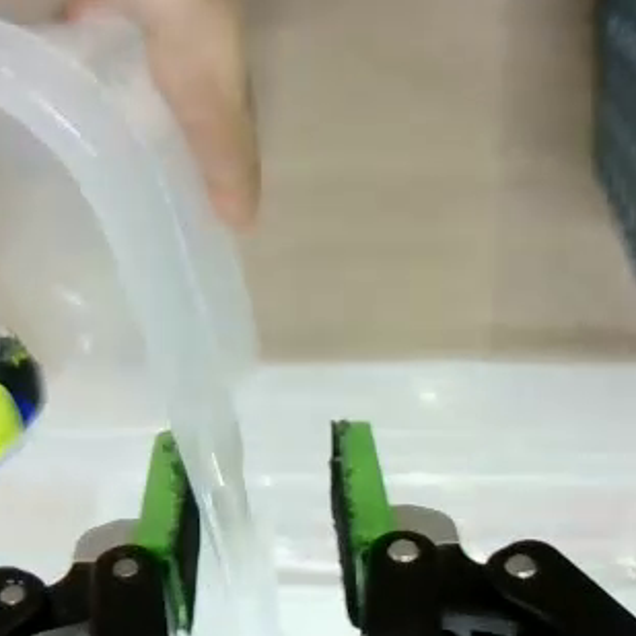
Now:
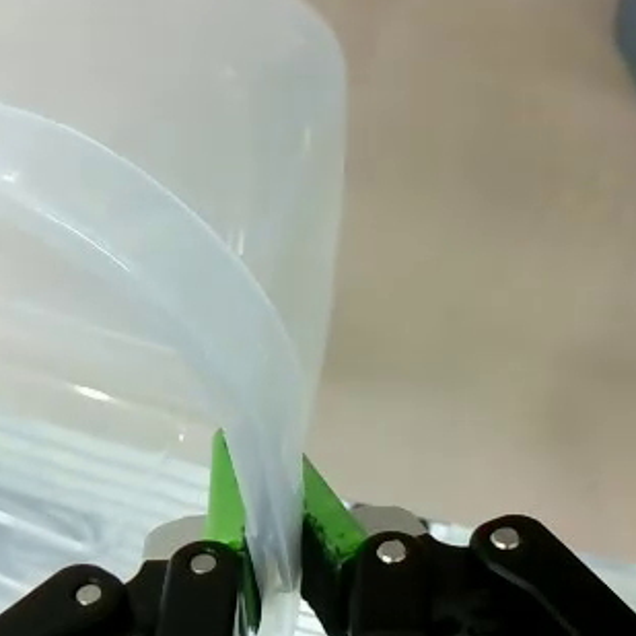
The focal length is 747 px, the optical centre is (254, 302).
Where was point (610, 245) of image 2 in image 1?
[611, 353]
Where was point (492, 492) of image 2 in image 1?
hidden
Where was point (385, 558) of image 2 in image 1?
on the gripper
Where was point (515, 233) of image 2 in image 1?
[519, 361]
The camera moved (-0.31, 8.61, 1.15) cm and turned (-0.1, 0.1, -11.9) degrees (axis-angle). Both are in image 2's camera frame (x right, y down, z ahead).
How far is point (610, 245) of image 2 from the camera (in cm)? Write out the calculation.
Match in image 1: (611, 353)
Lens distortion: too large to triangulate
Estimated depth ≈ 32.5 cm
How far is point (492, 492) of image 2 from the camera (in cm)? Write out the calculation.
Match in image 1: hidden, so can't triangulate
Estimated depth ≈ 40.8 cm
